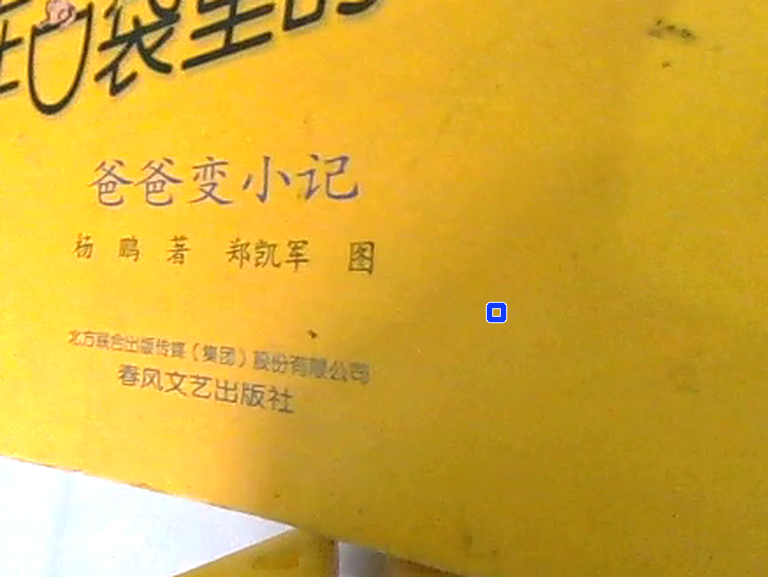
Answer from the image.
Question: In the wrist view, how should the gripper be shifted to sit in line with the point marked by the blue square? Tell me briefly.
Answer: Go 0.012 m right and 0.042 m up.

